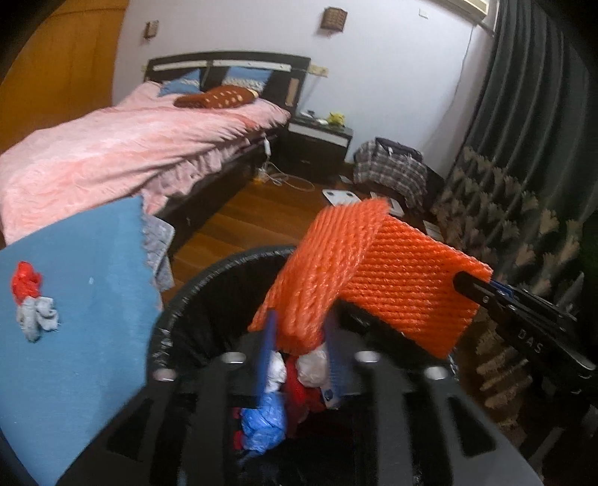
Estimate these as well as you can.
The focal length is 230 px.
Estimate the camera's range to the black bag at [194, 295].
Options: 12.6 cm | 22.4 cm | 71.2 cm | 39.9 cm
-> 22.4 cm
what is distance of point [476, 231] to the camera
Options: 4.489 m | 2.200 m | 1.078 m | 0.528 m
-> 1.078 m
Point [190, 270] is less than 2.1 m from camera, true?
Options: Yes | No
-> Yes
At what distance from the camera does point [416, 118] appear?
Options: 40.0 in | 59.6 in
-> 59.6 in
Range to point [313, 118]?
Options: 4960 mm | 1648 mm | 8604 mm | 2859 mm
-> 1648 mm
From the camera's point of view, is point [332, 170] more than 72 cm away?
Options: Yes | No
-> Yes
